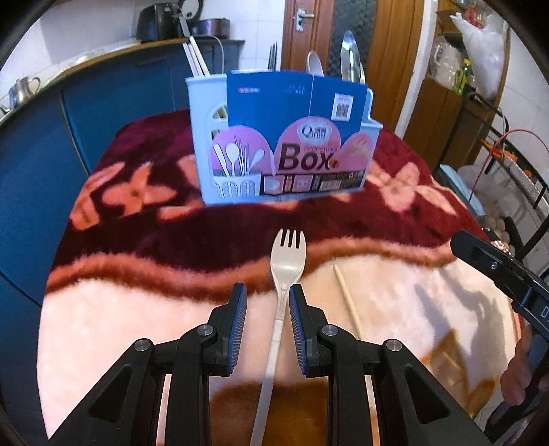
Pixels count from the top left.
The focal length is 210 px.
What is the depth value of the surface at <431, 274>, in centimeters? 15.8
Let me know the depth of the surface at <211, 123>. Give it in centimeters. 14.5
Now find how far the surface at <238, 335> is from the surface at <138, 298>. Give it in centimeters. 9.5
For the log: distance between the surface at <396, 109> and the surface at <431, 274>, in centimeters? 147.3
Depth reading at the surface at <150, 121>, in centimeters? 34.6
